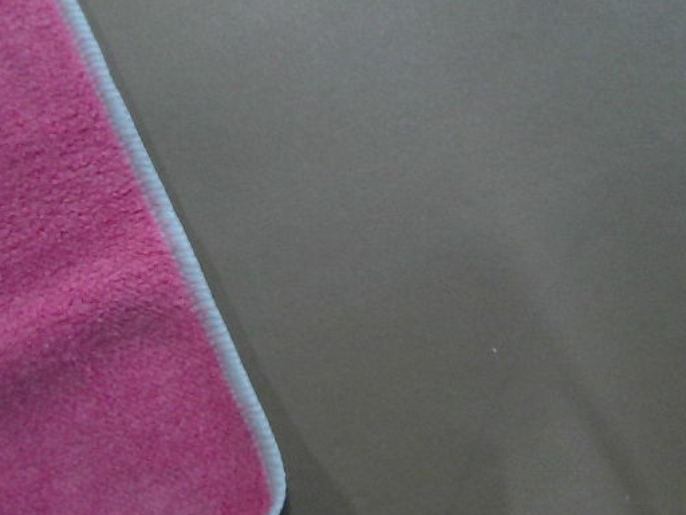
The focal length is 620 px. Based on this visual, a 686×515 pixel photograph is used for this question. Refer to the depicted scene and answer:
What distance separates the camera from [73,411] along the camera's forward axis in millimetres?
178

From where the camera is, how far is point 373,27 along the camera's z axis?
19.1cm

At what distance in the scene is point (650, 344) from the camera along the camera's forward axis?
18.3cm

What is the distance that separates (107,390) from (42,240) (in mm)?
49

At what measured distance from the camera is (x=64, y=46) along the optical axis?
188mm

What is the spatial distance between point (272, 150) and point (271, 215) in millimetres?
20

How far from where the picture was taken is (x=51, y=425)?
6.99 inches

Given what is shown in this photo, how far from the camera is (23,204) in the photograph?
18.3 cm

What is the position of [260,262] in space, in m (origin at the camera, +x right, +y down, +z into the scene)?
(-0.025, 0.001, 0.185)

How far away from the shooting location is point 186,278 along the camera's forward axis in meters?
0.181

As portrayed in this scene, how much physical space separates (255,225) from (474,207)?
66 millimetres

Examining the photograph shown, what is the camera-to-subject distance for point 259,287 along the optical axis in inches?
7.25

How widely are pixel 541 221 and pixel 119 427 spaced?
5.42 inches

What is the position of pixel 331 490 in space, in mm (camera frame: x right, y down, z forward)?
(-3, 67, 179)

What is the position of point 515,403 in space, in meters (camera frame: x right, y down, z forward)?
(0.050, 0.042, 0.181)

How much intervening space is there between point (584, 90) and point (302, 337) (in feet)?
0.368

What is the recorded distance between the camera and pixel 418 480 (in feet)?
0.588
